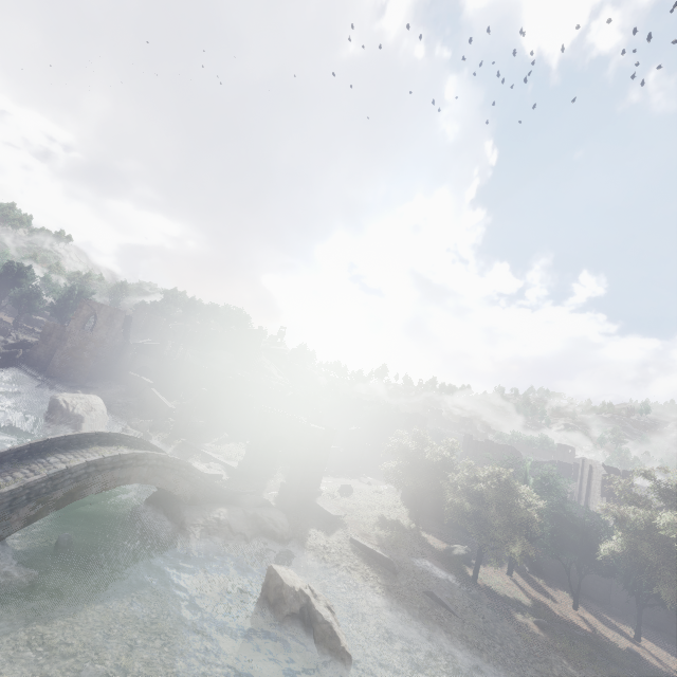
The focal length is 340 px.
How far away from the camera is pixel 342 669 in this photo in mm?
13969

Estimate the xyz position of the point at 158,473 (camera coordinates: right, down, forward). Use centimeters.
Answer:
(-997, 745, 1870)

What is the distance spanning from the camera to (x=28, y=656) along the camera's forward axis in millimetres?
10734

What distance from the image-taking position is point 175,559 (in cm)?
1861

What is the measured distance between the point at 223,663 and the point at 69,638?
220 inches

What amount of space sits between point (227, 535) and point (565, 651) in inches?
809

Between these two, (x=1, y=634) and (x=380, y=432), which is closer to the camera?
(x=1, y=634)

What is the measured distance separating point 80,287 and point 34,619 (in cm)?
8275

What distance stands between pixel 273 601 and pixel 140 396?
1448 inches

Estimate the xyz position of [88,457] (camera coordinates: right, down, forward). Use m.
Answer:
(-12.86, 6.12, 17.41)

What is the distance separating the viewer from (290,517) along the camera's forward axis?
83.4 feet

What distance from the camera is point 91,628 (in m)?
12.5

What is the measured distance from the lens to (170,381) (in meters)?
56.5

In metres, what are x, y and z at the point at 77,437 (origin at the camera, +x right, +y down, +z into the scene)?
(-14.23, 5.40, 18.47)

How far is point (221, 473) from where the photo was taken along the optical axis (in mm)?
27719

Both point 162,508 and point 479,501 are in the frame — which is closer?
point 162,508

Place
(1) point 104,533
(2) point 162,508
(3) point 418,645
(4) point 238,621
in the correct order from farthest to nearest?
(2) point 162,508, (1) point 104,533, (3) point 418,645, (4) point 238,621

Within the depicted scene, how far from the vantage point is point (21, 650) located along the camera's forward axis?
10844 millimetres

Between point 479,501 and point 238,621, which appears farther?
point 479,501

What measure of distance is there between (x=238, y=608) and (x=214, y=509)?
622cm

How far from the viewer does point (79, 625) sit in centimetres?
1247

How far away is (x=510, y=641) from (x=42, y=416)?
145 ft

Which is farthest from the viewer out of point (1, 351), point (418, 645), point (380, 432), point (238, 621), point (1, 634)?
point (380, 432)
